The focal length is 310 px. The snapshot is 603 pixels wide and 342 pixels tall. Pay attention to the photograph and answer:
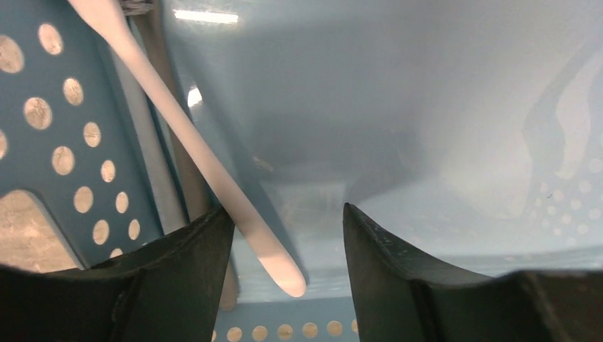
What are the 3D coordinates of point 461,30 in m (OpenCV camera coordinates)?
(0.058, -0.051, 0.109)

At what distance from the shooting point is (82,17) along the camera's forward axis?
0.269ft

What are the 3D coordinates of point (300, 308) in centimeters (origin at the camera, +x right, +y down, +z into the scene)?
(0.0, 8.5, 19.1)

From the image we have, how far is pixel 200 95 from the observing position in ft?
0.374

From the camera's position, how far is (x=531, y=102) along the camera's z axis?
0.128 metres

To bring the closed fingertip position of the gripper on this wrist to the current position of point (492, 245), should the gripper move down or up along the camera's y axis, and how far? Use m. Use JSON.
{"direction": "down", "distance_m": 0.025}

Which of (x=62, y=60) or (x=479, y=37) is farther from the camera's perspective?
(x=479, y=37)

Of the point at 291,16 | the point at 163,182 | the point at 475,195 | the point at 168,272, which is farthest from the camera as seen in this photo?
the point at 475,195

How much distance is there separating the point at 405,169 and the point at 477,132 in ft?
0.113

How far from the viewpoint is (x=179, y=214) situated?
0.141 metres

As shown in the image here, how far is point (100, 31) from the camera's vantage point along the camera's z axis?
83mm

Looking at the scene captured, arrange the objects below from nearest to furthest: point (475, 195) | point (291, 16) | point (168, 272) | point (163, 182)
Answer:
point (168, 272), point (291, 16), point (163, 182), point (475, 195)

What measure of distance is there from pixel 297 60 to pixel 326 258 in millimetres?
112

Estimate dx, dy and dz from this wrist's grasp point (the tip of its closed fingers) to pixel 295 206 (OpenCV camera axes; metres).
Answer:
(0.003, -0.001, 0.001)

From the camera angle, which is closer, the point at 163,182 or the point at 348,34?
the point at 348,34

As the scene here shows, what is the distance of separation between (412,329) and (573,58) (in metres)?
0.127

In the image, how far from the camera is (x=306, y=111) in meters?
0.122

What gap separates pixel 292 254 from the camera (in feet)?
0.560

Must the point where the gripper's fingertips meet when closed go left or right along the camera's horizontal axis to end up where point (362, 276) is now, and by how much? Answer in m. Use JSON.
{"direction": "right", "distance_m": 0.026}

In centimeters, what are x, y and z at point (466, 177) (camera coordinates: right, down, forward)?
(8.1, 0.2, 14.9)

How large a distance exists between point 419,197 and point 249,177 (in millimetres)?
85

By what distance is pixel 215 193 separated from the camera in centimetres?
12.7

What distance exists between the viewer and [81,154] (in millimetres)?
93

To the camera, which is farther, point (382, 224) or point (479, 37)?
point (382, 224)

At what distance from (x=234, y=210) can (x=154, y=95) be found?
0.187 ft

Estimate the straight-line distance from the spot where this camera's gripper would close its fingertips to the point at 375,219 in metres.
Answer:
0.047

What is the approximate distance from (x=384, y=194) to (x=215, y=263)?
85 mm
